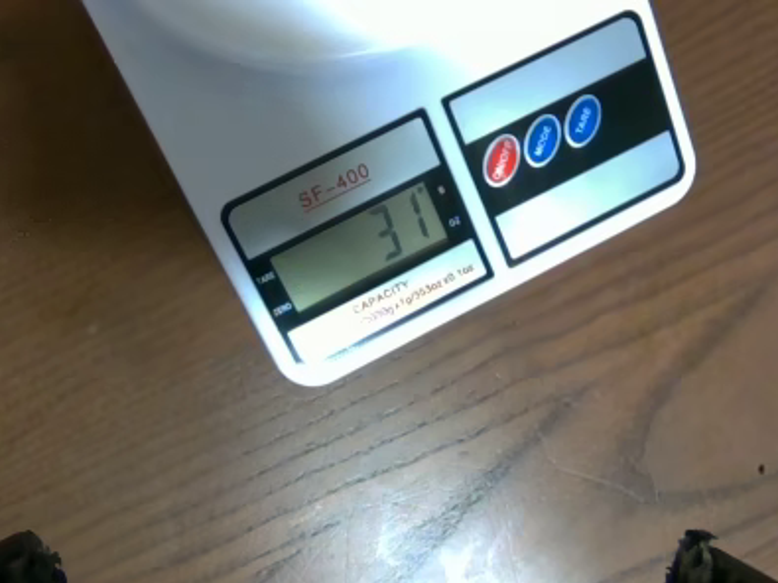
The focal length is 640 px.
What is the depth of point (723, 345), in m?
0.233
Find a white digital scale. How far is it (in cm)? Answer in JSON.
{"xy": [412, 166], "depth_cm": 18.9}
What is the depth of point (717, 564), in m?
0.087
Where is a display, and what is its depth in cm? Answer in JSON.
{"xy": [390, 233], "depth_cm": 19.3}
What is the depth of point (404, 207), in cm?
19.2
